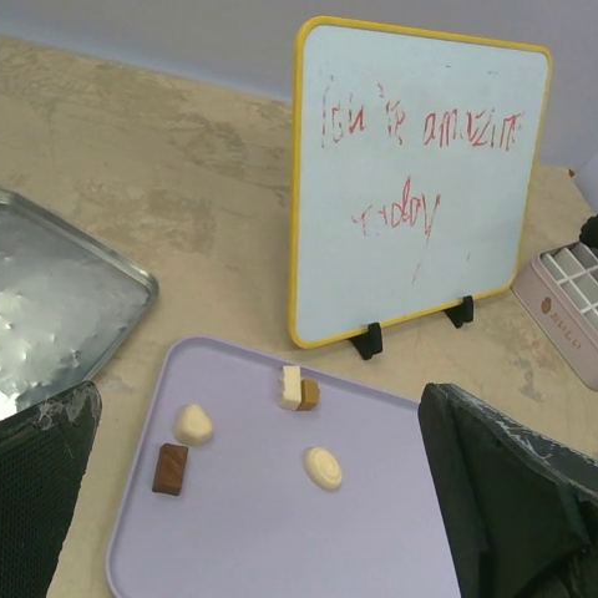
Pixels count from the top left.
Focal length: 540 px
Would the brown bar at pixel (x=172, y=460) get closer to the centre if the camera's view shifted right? no
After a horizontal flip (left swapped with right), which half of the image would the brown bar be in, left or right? right
